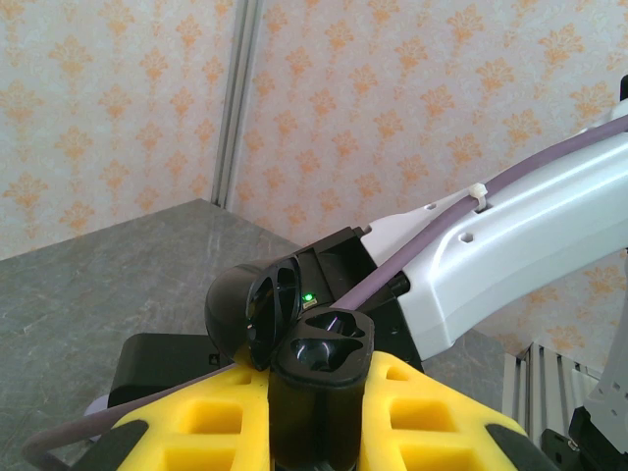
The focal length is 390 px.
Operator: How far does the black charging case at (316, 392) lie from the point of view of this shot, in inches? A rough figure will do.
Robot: 3 in.
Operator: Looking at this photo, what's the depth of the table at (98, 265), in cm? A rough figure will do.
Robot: 60 cm.
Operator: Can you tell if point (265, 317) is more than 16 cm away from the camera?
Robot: No.
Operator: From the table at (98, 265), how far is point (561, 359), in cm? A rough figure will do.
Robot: 79 cm.
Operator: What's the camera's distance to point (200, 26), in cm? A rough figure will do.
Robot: 70 cm.
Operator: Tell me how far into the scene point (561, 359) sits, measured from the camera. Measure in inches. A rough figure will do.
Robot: 26 in.
